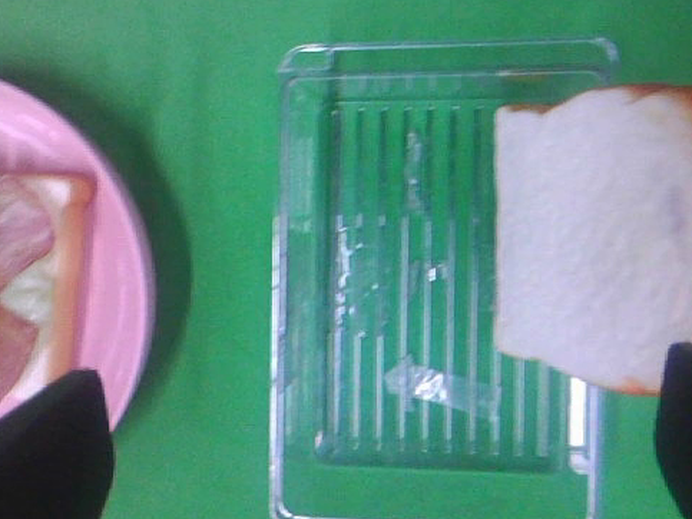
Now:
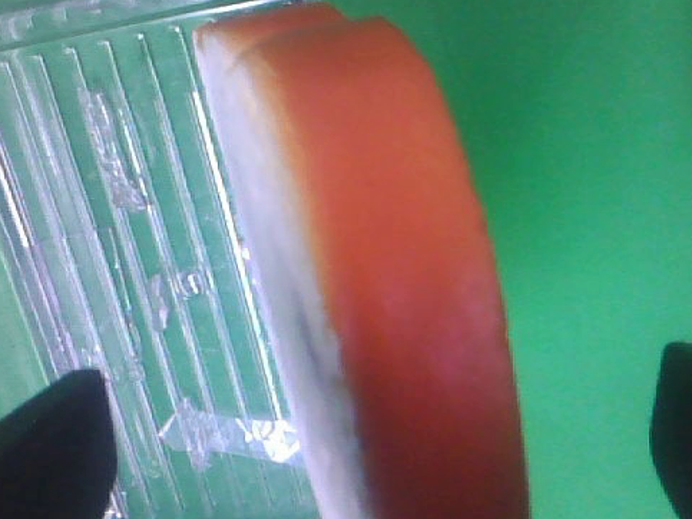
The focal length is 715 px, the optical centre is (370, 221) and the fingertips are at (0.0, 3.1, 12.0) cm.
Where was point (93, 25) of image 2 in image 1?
[428, 95]
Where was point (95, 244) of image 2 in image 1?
[381, 233]
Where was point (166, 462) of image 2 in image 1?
[381, 402]
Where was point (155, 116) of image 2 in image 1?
[447, 158]
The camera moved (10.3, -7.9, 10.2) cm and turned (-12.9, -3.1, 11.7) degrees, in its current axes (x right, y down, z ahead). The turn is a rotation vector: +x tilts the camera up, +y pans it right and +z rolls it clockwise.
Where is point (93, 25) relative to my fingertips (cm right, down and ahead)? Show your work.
Same point in image 1: (428, 95)
Lens distortion: small
Without the rotation = (428, 95) rotated by (12.9, 3.1, -11.7) degrees = (426, -95)
Disparity in x = 426 − 93 = 333 px
Pixels from centre = 426 − 370 = 56 px
Depth = (focal length × move right − pixels from centre × move ahead) ÷ disparity = (715 × 10.3 − 56 × 10.2) ÷ 333 = (7364.5 − 571.2) ÷ 333 = 6793.3 ÷ 333 = 20.4 cm
Right of the camera = (x − centre x) × depth ÷ focal length = (93 − 370) × 20.4 ÷ 715 = -7.9 cm
Down from the camera = (y − centre y) × depth ÷ focal length = (25 − 221) × 20.4 ÷ 715 = -5.6 cm
From the fingertips = (right, down, depth) − fingertips = (-7.9, -5.6, 20.4) − (0.0, 3.1, 12.0) = (-7.9, -8.7, 8.4) cm
Would the fingertips close on that exact spot? no
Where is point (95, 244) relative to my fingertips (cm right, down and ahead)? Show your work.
Same point in image 1: (381, 233)
Lens distortion: small
Without the rotation = (381, 233) rotated by (12.9, 3.1, -11.7) degrees = (406, 64)
Disparity in x = 406 − 95 = 311 px
Pixels from centre = 406 − 370 = 36 px
Depth = (focal length × move right − pixels from centre × move ahead) ÷ disparity = (715 × 10.3 − 36 × 10.2) ÷ 311 = (7364.5 − 367.2) ÷ 311 = 6997.3 ÷ 311 = 22.5 cm
Right of the camera = (x − centre x) × depth ÷ focal length = (95 − 370) × 22.5 ÷ 715 = -8.7 cm
Down from the camera = (y − centre y) × depth ÷ focal length = (244 − 221) × 22.5 ÷ 715 = 0.7 cm
From the fingertips = (right, down, depth) − fingertips = (-8.7, 0.7, 22.5) − (0.0, 3.1, 12.0) = (-8.7, -2.4, 10.5) cm
Would the fingertips close on that exact spot? no
